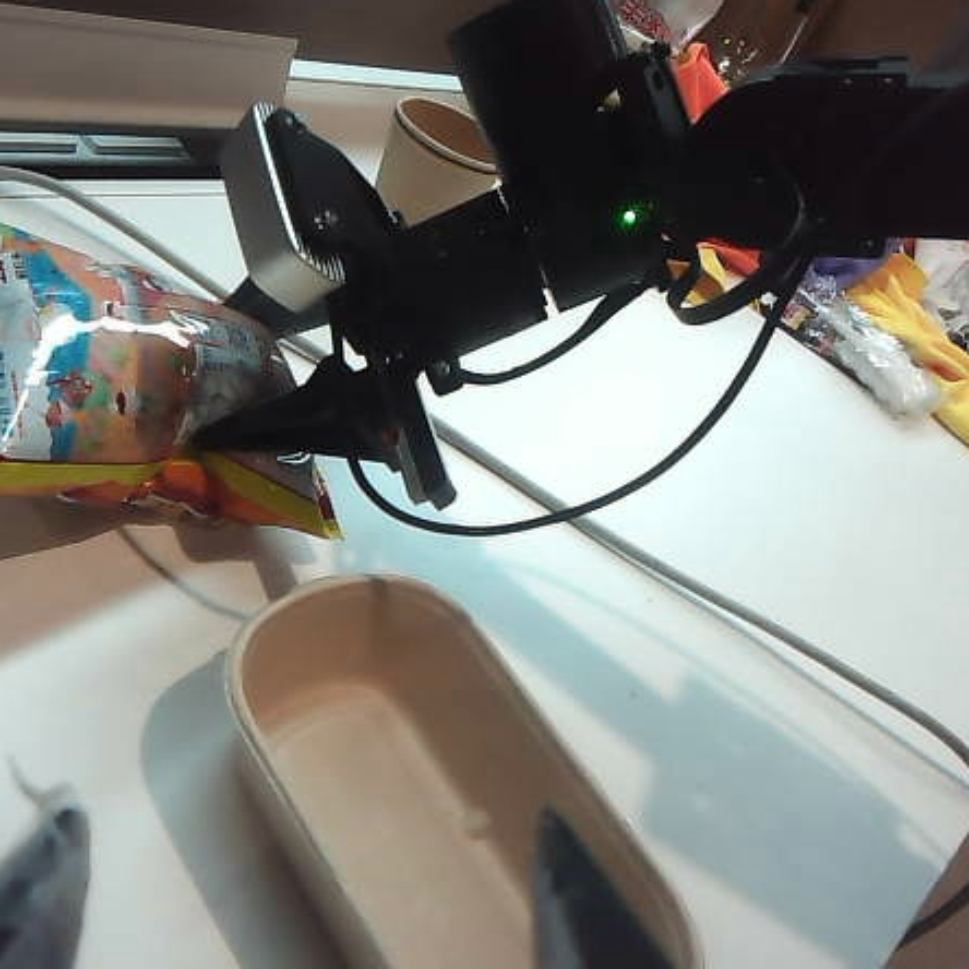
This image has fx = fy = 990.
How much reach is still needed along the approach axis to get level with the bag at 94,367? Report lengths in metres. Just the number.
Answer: 0.236
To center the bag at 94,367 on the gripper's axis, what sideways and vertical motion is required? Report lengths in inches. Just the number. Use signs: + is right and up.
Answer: (-3.7, -2.2)
